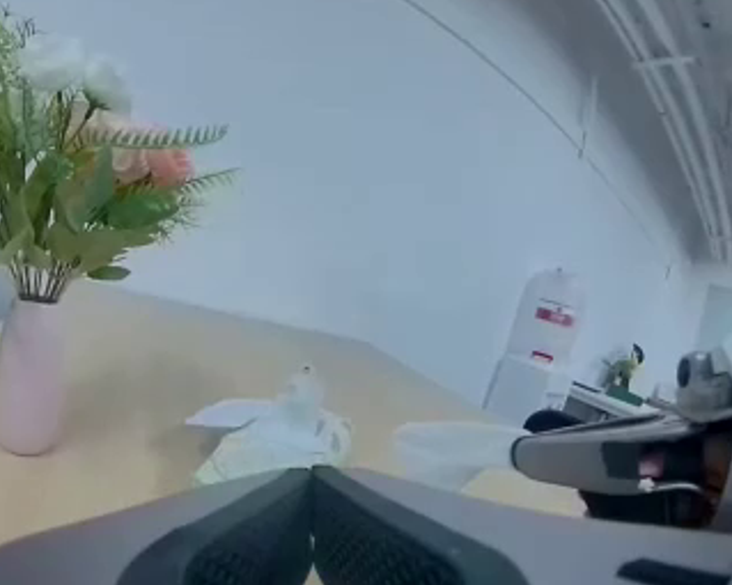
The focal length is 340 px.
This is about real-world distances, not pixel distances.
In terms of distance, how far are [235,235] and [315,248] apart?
28.2 cm

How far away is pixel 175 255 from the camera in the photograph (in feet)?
3.08

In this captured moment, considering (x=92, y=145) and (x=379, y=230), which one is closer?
(x=92, y=145)

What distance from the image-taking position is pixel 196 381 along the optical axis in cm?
45.7

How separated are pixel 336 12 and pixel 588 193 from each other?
193.8 centimetres

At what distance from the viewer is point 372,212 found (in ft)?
4.22

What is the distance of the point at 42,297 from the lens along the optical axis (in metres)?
0.19

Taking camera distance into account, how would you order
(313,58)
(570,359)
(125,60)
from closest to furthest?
(125,60) → (313,58) → (570,359)

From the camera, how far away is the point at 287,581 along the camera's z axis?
0.264ft

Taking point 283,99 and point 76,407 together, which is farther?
point 283,99

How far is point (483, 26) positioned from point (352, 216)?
1259 mm

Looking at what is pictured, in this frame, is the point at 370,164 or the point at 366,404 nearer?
the point at 366,404

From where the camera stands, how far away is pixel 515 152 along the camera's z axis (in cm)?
168.7

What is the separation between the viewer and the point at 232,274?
3.419 ft

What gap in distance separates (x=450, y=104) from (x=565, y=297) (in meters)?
1.11

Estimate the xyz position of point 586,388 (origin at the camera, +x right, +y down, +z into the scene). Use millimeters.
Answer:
(1560, 654, 2233)

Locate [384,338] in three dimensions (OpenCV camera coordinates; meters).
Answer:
(0.076, 0.185, 1.399)

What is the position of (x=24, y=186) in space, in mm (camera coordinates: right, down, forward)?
(-206, -69, 147)

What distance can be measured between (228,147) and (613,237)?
9.056 ft

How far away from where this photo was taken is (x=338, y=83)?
3.748ft

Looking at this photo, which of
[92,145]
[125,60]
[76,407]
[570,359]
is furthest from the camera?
[570,359]

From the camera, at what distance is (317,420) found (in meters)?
0.29

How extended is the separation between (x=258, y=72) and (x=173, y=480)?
1173 mm
